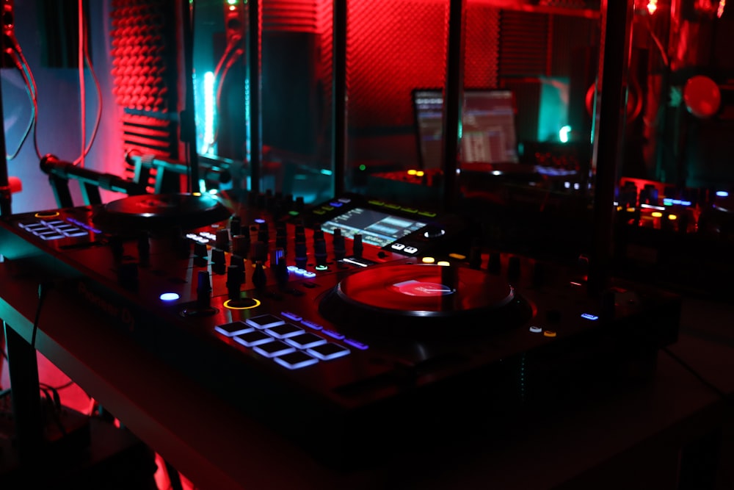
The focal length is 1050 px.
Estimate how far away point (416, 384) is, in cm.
98.4
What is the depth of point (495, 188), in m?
1.677
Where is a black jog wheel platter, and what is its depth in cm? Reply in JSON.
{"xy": [424, 300], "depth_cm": 110.7}
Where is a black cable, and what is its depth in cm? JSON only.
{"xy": [38, 311], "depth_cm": 128.7}
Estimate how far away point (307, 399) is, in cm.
97.7
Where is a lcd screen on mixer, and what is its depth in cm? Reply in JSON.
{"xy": [372, 226], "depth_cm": 149.7}
